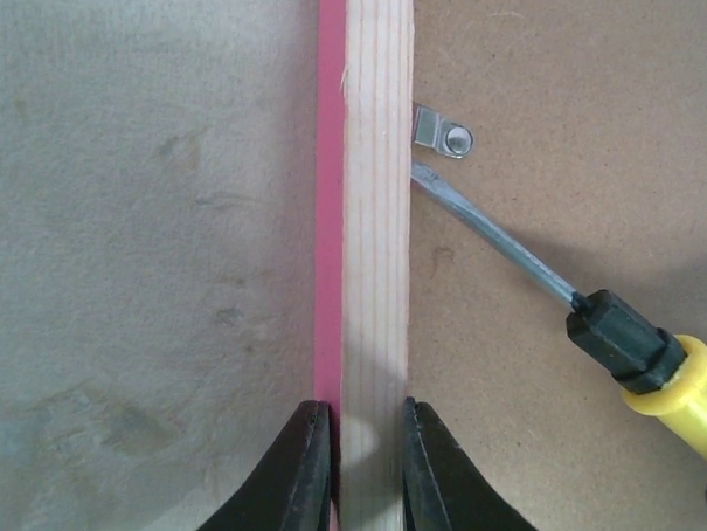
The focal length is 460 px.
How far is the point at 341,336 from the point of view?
0.273 ft

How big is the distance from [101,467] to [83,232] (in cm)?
4.6

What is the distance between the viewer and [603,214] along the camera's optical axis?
0.398 ft

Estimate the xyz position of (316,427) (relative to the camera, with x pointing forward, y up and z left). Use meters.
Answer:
(0.079, -0.028, 0.006)

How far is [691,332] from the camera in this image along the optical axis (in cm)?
13.6

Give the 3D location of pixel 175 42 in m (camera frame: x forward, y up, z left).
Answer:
(0.092, 0.045, 0.036)

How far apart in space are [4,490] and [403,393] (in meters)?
0.076

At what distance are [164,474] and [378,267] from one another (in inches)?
2.44

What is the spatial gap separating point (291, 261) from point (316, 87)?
0.128ft

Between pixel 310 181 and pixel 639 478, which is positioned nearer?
pixel 310 181

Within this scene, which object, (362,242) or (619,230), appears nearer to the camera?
(362,242)

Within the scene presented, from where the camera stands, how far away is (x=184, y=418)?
0.312 ft

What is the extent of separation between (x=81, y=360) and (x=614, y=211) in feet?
0.436

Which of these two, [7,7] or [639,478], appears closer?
[7,7]

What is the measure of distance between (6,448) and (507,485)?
0.108m

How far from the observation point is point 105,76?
8.8 cm

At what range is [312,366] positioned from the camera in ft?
0.341

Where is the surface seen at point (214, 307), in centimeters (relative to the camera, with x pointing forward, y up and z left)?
(9.6, -0.9, 2.9)

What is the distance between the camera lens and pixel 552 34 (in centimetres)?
11.3

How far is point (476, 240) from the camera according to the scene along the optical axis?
104mm

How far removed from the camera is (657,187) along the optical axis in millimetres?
128
